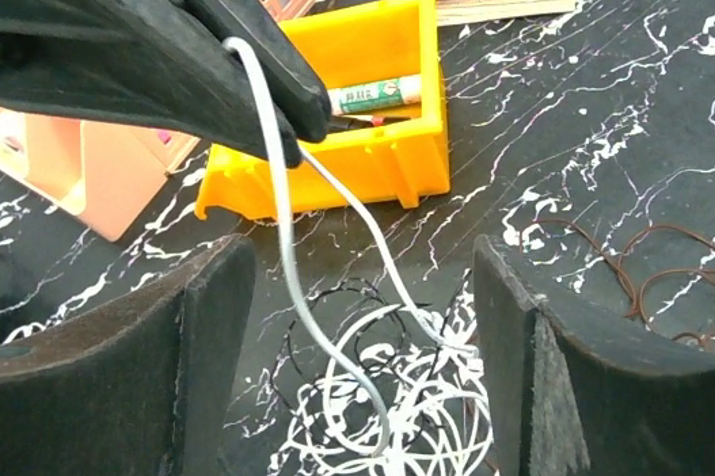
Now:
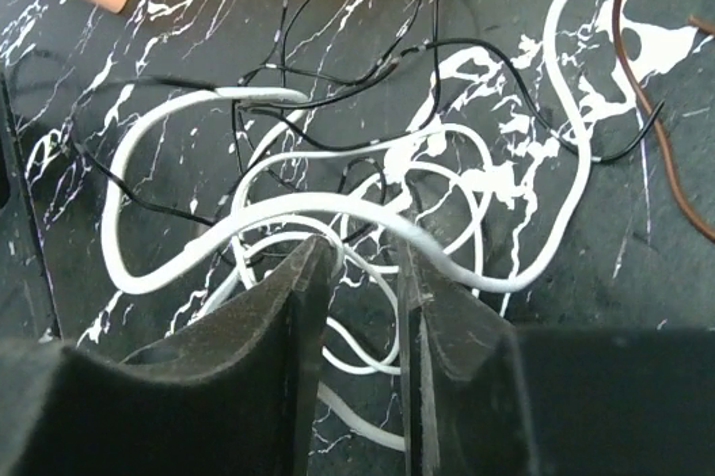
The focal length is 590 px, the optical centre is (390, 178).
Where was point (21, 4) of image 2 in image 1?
out of view
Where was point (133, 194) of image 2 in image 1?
hidden
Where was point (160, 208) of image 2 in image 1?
hidden
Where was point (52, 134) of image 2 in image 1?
[33, 326]
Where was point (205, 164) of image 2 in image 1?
hidden
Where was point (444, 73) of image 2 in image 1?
[368, 355]
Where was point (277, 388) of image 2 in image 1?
on the gripper
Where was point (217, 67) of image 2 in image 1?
hidden
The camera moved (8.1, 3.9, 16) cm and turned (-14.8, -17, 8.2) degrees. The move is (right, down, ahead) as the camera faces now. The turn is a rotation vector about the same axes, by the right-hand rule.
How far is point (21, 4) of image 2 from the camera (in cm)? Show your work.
Match in image 1: out of view, so can't triangulate
Estimated depth: about 42.9 cm
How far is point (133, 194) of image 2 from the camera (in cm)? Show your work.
Match in image 1: hidden, so can't triangulate
Estimated depth: about 26.2 cm
